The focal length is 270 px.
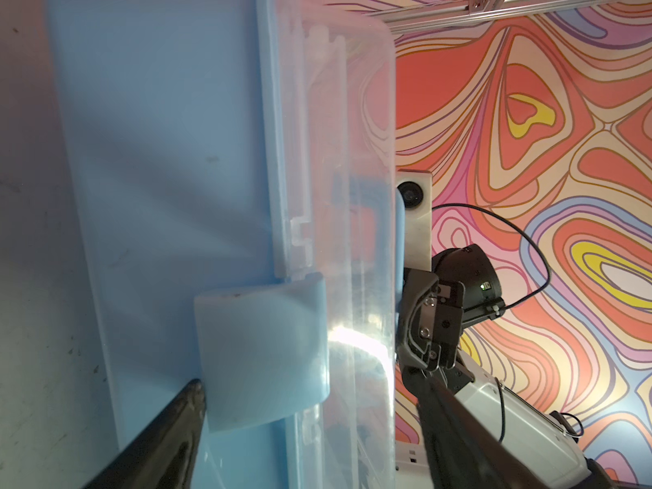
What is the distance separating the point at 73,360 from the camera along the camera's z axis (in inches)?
5.46

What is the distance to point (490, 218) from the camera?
66.0cm

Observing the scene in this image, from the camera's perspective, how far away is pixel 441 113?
26.11 inches

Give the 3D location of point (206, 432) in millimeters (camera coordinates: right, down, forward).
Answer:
(-42, 61, 94)

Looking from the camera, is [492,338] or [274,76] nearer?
[274,76]

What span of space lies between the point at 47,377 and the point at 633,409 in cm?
100.7

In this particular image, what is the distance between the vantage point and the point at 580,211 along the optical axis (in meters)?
0.636

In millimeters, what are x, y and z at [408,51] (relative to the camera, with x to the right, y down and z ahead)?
(197, -437, 666)

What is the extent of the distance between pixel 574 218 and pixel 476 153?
249 mm

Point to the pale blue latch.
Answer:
(260,355)

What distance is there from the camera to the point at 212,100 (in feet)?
0.272

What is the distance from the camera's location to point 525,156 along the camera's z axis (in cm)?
64.4

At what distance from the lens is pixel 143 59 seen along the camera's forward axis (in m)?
0.076

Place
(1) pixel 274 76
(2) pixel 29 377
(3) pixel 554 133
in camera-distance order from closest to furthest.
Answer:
(1) pixel 274 76, (2) pixel 29 377, (3) pixel 554 133

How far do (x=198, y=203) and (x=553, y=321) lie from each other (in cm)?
81.8

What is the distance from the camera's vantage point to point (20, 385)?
11.7 centimetres

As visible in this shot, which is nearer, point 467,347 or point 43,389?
point 43,389

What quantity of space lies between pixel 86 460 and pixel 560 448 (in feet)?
1.535
